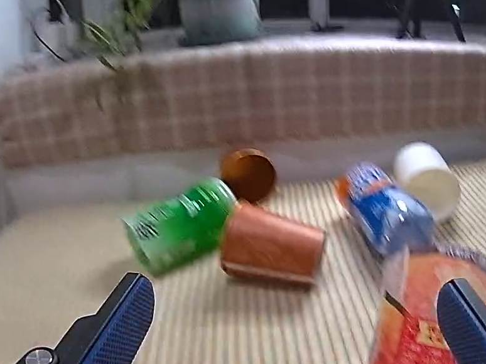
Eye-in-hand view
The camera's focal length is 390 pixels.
Q1. From this view, does the green cup at 183,227 appear wider than 4 cm? Yes or no?
A1. yes

Q2. Is the copper cup at 264,244 too wide for a parallel gripper with a 10 cm stroke? Yes or no?
A2. no

Q3. Pick the white cup at 424,173 as your reference: is the copper cup at 264,244 to the left or to the right in the frame?
A3. left

Q4. Is the green cup at 183,227 on the right-hand or left-hand side of the white cup at 424,173 in this picture?
A4. left

